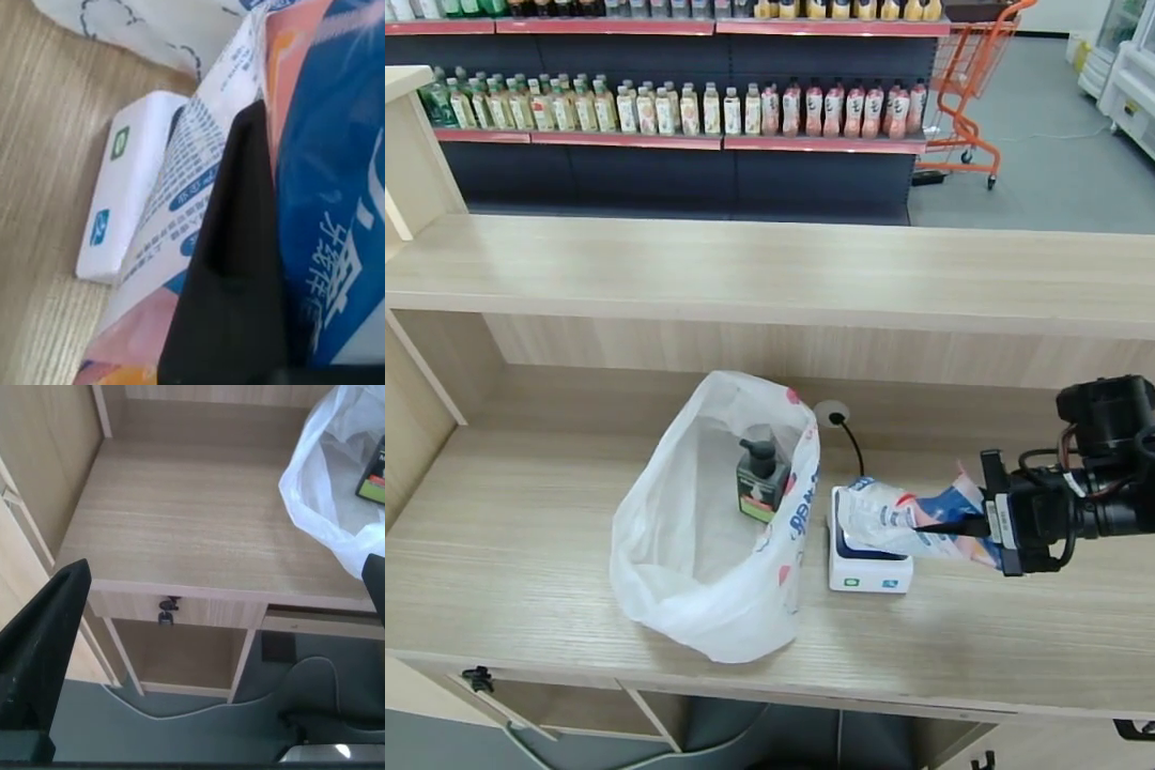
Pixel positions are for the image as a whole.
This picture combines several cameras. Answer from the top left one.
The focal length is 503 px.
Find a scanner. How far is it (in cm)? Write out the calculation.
Pixel: (126, 182)
Endpoints: (82, 277), (158, 91)
Size in pixels = sqrt((158 - 82)^2 + (277 - 91)^2) = 201 px
Physical size ≈ 9.7 cm
Distance from the camera = focal length * physical size / size in pixels = 503 * 9.7 / 201 = 24.3 cm
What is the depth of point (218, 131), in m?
0.127
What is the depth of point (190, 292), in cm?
7.4
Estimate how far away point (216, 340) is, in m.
0.068
